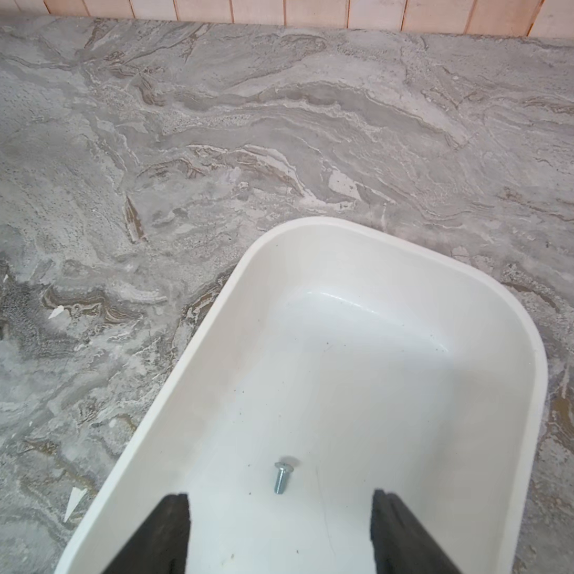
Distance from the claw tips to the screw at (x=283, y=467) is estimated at 5.1 inches.
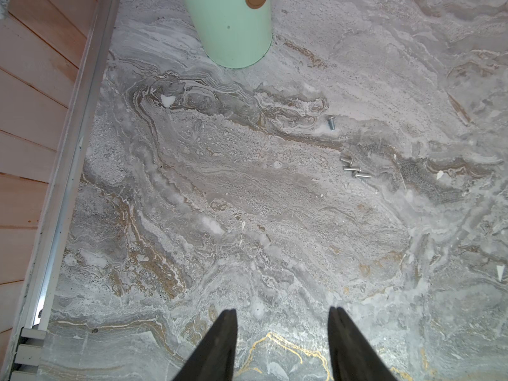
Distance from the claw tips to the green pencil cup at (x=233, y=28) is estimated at 11.2 inches.
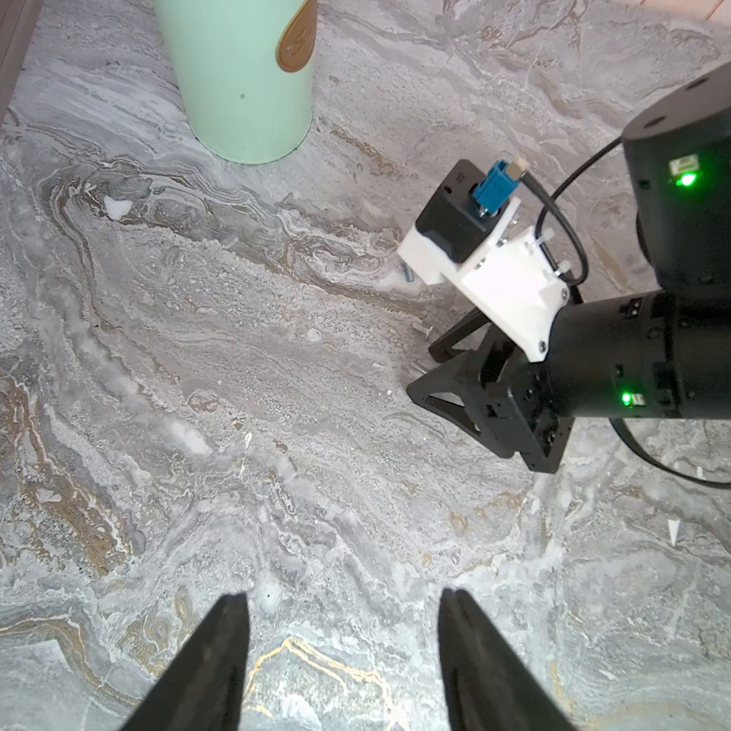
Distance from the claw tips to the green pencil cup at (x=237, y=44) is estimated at 11.3 inches.
